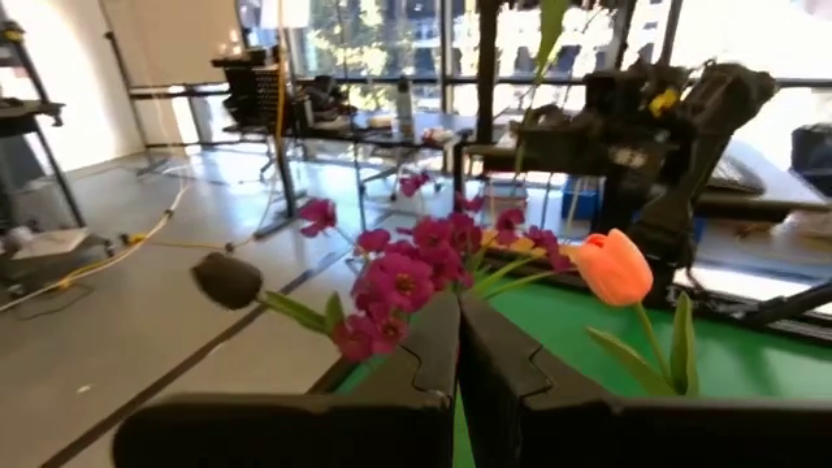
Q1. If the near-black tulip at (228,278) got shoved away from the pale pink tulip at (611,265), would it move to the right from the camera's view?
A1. no

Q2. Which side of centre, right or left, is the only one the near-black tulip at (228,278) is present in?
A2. left

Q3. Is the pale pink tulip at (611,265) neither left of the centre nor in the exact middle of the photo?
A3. yes

